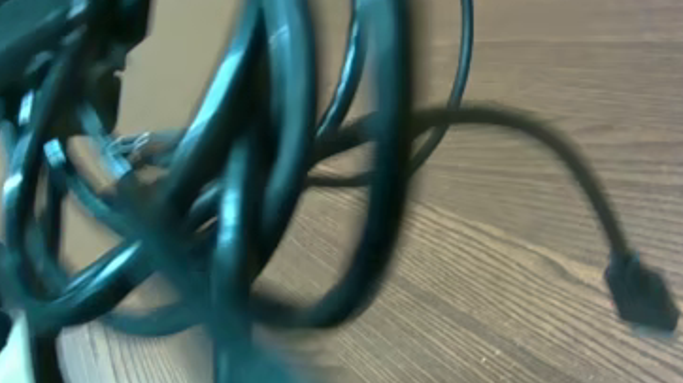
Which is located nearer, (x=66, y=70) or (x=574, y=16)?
(x=66, y=70)

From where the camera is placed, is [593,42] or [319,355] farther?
[593,42]

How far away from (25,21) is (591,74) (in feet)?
1.794

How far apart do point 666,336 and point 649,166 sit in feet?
0.461

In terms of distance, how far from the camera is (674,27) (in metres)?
0.548

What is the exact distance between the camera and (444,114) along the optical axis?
0.665 meters

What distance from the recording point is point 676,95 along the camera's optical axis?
0.496 m

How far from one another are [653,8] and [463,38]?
21.0cm

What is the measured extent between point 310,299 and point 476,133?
0.225m

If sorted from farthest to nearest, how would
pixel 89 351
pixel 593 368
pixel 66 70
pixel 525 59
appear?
pixel 89 351 > pixel 525 59 > pixel 593 368 > pixel 66 70

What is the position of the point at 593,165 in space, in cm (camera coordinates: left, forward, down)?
(-19.1, 49.5, -1.9)

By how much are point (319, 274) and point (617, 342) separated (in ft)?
0.942

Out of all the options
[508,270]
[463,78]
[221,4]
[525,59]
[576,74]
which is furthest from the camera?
[221,4]

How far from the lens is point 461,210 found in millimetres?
548

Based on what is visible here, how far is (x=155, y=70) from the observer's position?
0.967 metres

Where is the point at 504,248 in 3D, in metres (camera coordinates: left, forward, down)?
(-0.124, 0.489, 0.044)

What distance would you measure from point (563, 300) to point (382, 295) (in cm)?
15.5

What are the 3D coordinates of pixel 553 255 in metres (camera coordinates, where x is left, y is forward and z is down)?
(-0.151, 0.457, 0.047)

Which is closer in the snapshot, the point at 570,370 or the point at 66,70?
the point at 66,70

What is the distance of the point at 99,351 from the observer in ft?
2.507

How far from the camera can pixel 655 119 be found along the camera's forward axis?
490 mm

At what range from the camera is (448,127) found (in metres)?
0.641

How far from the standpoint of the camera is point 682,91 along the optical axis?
0.494 metres
